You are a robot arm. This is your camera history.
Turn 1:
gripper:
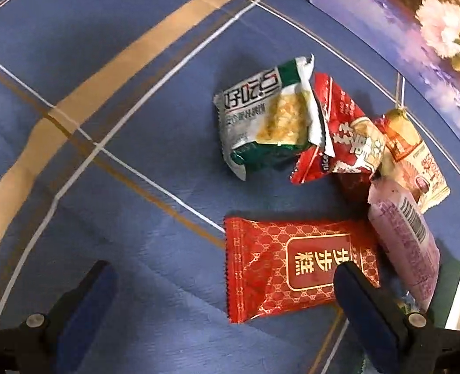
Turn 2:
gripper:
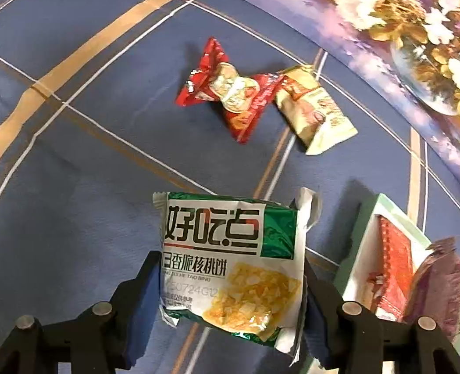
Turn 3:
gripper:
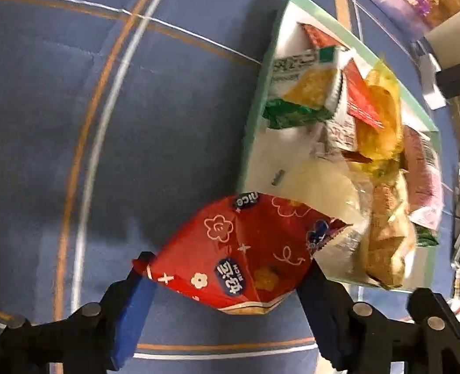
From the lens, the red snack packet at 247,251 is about 10.0 centimeters away.
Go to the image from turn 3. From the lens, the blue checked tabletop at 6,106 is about 11.2 centimeters away.
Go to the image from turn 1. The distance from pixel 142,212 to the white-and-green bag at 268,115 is 9.0 centimeters.
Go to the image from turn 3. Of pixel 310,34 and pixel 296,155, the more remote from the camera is pixel 310,34.
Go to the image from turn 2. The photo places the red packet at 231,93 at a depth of 21.1 centimeters.
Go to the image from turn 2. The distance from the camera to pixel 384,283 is 21.8 centimeters.
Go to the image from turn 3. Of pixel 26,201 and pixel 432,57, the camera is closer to pixel 26,201.
